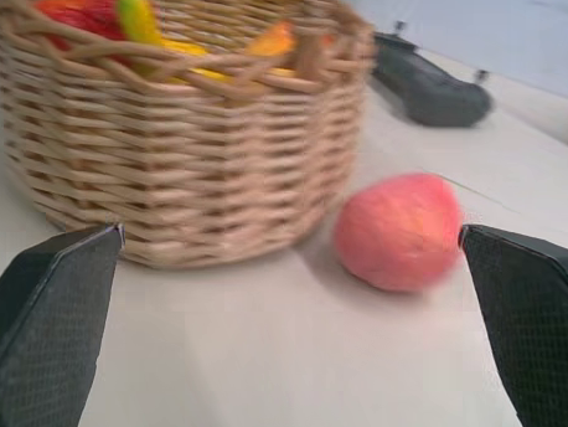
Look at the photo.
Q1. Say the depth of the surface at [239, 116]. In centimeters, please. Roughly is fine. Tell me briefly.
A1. About 20 cm.

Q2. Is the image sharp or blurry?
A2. The image is somewhat blurry.

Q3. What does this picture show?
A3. A wicker basket holding colourful items sits on a pale surface beside a round pinkish-red fruit-like object, with dark gripper fingers at both sides and a dark object in the background.

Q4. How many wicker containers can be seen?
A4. There is one.

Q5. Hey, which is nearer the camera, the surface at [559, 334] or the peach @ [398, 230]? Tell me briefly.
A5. It's the surface at [559, 334].

